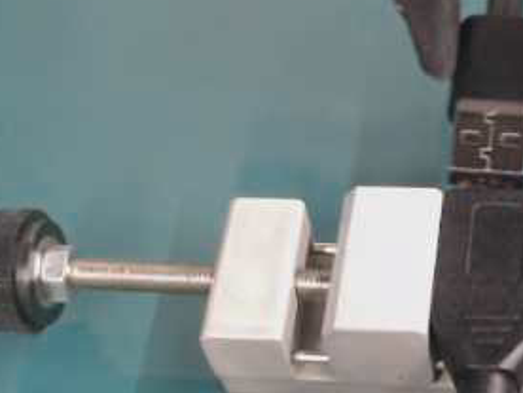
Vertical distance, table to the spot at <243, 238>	2 centimetres.
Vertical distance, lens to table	16 centimetres.
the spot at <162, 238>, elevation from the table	0 centimetres.
